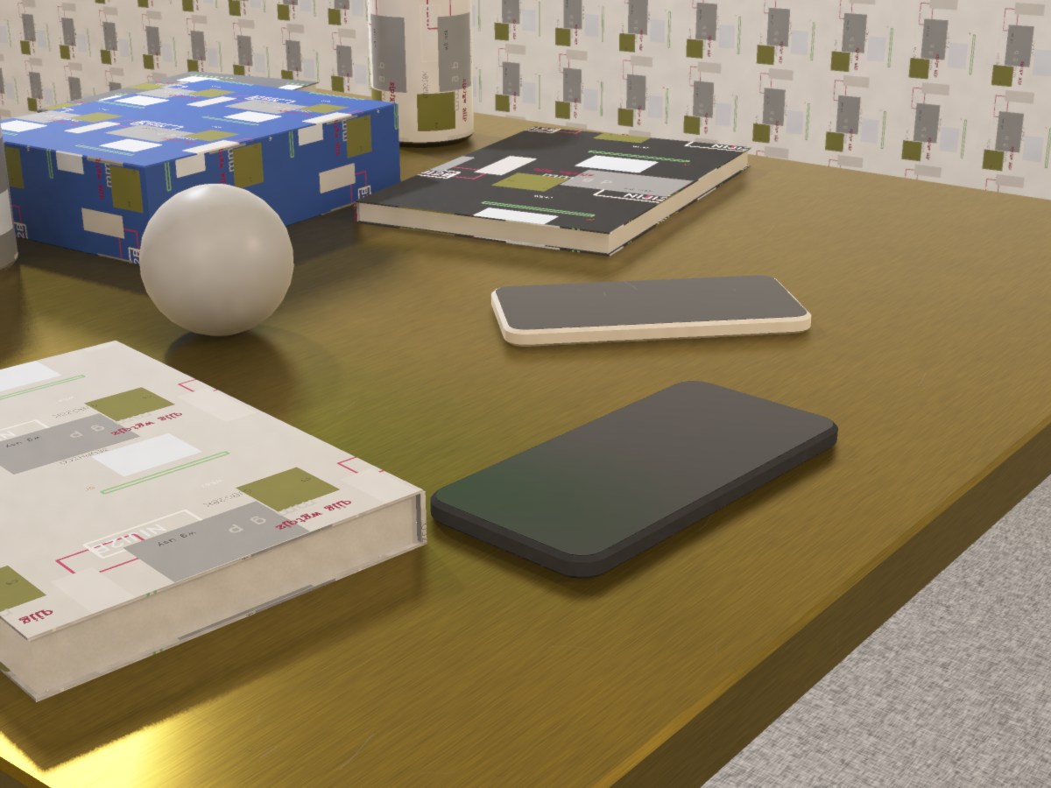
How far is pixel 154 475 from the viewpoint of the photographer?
51.4 centimetres

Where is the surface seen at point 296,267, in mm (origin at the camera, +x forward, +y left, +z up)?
(813, 123, 68)

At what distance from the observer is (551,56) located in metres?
4.12

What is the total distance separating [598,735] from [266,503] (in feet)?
0.48

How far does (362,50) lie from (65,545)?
4149 millimetres

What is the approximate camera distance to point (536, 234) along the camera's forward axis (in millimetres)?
848

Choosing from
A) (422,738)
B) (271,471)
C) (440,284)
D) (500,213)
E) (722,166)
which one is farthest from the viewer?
(722,166)

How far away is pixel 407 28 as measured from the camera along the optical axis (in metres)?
1.06

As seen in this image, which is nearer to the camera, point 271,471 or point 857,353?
point 271,471

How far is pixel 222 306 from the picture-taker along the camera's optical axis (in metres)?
0.68

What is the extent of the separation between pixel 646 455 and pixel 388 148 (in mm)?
452

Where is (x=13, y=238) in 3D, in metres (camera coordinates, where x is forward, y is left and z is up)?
(0.809, 0.273, 0.083)

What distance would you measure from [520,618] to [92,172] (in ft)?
1.51

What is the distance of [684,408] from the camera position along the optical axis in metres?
0.60

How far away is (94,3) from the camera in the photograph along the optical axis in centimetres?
499.9

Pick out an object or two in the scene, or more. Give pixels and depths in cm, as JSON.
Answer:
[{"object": "book", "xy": [165, 514], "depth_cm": 48.6}]

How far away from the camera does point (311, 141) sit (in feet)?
2.93

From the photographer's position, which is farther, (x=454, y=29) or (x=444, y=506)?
(x=454, y=29)
